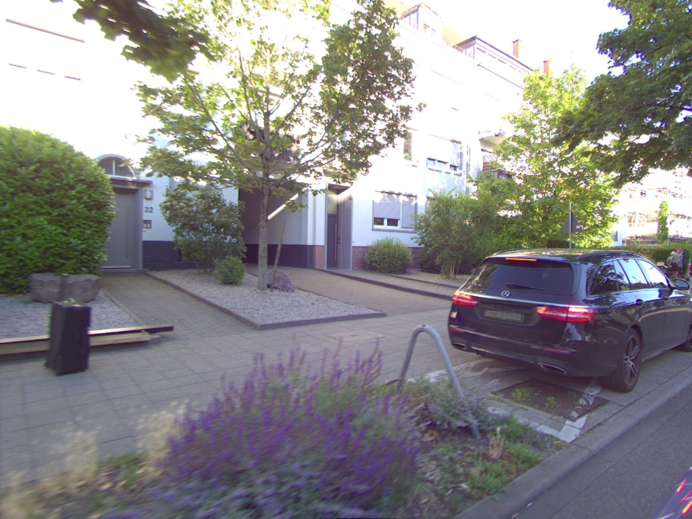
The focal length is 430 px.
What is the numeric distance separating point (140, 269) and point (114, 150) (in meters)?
3.34

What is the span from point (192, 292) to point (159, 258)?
438cm

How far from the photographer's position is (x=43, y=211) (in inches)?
336

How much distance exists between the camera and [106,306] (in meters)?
7.82

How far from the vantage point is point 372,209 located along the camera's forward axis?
18221 millimetres

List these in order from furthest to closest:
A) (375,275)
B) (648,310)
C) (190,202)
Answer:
(375,275)
(190,202)
(648,310)

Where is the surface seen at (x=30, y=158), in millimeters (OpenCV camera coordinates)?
(-6132, -1885, 8542)

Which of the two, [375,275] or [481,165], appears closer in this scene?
[375,275]

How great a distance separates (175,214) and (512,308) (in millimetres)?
9407

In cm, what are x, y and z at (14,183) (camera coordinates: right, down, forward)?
(-624, -138, 828)

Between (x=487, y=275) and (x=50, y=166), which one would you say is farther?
(x=50, y=166)

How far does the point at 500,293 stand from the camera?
4624 mm

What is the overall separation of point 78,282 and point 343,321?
4.87 m

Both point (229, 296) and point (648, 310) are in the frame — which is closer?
point (648, 310)

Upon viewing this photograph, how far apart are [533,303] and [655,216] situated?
4196 centimetres

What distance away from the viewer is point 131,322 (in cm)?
685

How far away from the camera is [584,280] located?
4139 millimetres

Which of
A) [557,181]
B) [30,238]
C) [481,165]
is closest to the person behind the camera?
[30,238]

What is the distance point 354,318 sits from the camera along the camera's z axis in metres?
8.14

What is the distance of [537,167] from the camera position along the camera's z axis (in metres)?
18.4

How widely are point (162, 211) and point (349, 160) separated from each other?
7130 mm

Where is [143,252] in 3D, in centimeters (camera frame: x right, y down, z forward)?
(-598, -19, 1291)

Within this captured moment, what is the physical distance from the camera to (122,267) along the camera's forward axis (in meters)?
12.9
